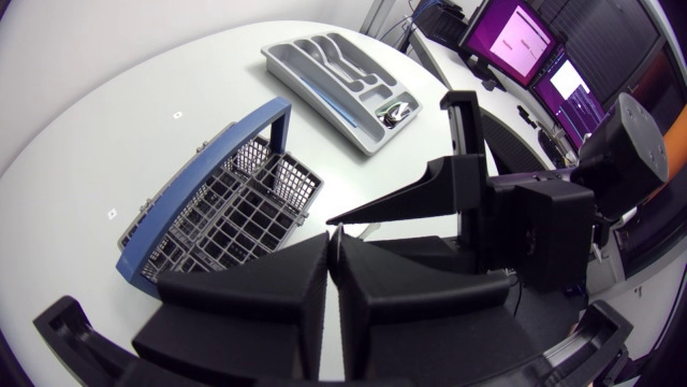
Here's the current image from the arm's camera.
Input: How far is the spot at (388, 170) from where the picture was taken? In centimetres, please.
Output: 50.3cm
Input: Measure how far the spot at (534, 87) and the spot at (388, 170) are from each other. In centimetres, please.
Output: 144.6cm
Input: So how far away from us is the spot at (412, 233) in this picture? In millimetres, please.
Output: 441mm
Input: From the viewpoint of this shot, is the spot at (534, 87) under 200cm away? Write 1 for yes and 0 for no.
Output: 1
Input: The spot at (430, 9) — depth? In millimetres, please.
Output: 997mm
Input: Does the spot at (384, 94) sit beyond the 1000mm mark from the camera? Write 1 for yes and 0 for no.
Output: 0
